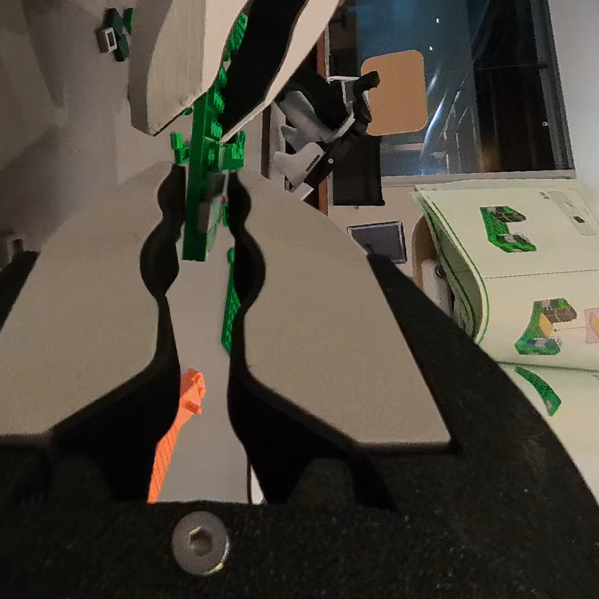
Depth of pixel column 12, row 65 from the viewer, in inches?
4.2 in
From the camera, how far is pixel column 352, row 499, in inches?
2.6 in
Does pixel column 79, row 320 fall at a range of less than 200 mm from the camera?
Yes
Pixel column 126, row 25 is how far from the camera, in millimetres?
167 mm
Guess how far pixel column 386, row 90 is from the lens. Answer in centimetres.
190.9 cm
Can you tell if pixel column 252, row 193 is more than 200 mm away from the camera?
No
